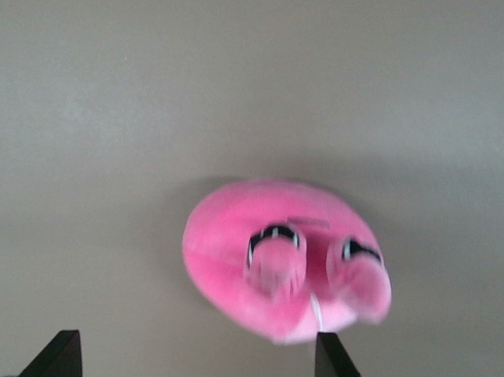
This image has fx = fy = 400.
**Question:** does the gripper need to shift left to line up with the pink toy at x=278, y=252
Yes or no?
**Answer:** No

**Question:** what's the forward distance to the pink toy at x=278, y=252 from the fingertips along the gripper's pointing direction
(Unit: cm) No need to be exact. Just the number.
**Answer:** 11

